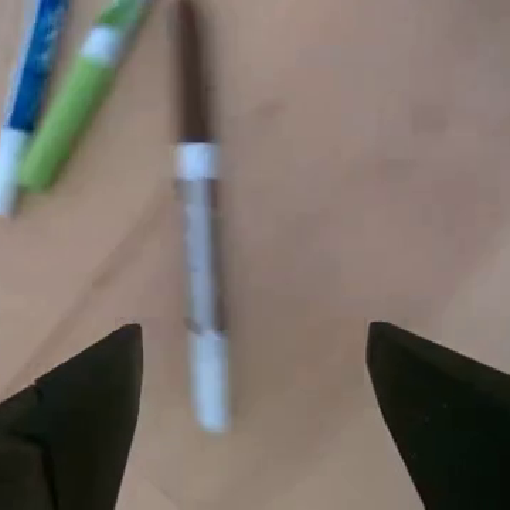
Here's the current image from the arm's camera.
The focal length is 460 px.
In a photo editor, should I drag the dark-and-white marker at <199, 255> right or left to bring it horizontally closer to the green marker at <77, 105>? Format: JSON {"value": "left"}
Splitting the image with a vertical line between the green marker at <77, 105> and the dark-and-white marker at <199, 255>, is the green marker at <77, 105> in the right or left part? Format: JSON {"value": "left"}
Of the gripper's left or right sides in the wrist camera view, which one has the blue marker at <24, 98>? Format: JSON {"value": "left"}
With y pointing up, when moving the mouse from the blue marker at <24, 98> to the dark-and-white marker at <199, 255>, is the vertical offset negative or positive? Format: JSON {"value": "negative"}
